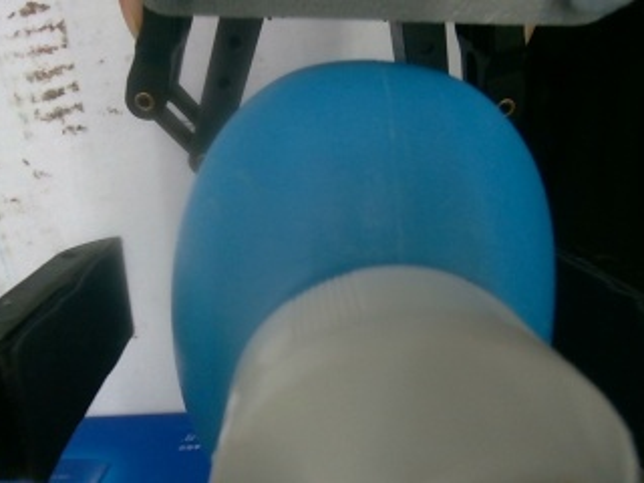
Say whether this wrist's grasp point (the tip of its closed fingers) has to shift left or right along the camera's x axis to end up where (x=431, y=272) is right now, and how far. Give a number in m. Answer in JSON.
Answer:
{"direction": "right", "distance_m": 0.017}

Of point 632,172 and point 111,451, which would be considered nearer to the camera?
point 111,451

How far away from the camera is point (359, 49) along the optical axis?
245 millimetres

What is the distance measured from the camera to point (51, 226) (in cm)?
26.1

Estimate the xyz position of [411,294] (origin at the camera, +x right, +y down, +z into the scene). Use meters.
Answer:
(0.012, 0.007, 0.062)

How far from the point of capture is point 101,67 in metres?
0.24

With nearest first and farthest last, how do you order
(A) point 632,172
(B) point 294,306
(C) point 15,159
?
(B) point 294,306 < (C) point 15,159 < (A) point 632,172

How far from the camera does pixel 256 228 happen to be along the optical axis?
2.91 inches

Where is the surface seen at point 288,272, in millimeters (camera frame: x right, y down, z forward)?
(-6, 5, 71)

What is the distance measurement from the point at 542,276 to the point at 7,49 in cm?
29.0

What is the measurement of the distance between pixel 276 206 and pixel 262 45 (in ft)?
0.65

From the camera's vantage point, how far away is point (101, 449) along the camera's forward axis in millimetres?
267

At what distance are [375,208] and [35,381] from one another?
0.06 m

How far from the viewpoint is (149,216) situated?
26.3 centimetres

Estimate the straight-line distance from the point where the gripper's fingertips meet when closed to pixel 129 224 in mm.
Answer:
192

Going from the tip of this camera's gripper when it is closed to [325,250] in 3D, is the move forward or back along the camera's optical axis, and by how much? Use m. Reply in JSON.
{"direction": "back", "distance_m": 0.043}

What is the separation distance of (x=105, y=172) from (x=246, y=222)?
0.22m

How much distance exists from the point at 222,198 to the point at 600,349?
0.238 ft

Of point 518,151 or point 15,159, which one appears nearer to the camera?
point 518,151

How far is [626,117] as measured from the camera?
0.37 m

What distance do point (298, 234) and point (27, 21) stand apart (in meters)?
0.26

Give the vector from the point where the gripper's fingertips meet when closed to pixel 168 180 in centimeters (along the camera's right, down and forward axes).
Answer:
(-9.3, -4.5, 14.4)

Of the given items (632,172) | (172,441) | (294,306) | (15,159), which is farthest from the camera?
(632,172)

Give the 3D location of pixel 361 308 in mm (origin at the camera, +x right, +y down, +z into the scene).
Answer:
(5, 9, 60)

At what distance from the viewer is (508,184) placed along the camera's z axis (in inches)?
3.08

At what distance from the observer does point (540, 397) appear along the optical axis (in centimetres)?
5.2

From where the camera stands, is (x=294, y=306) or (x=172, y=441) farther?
(x=172, y=441)
